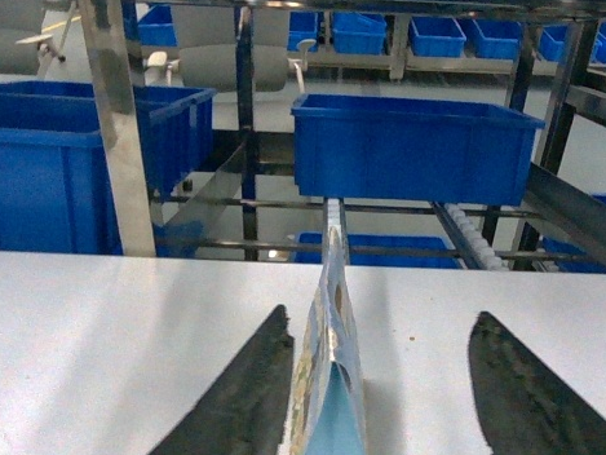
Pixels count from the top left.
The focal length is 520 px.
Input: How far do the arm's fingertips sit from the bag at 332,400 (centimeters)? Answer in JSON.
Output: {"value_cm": 19}
